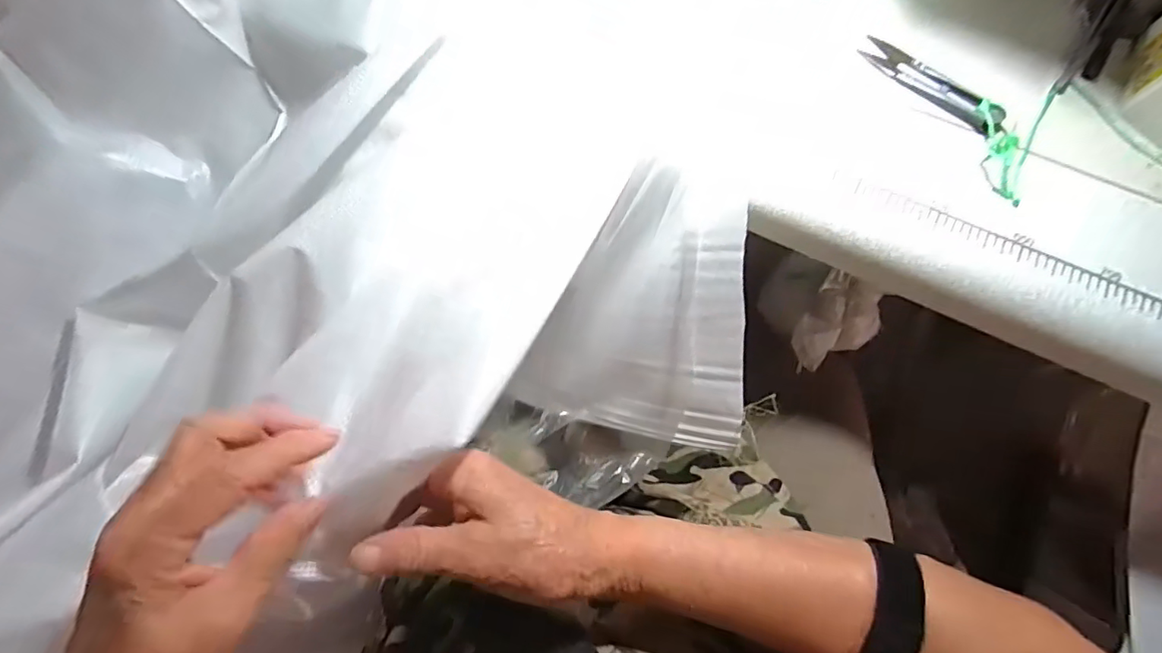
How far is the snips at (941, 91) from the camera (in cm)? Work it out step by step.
Endpoints: (860, 50), (1001, 130)
Real size ≈ 10.5 cm
Size in pixels = √((1001 - 860)² + (130 - 50)²) = 162 px
Focal length ≈ 540 px
Distance from the camera = focal length · real size / size in pixels = 540 · 10.5 / 162 = 35.0 cm
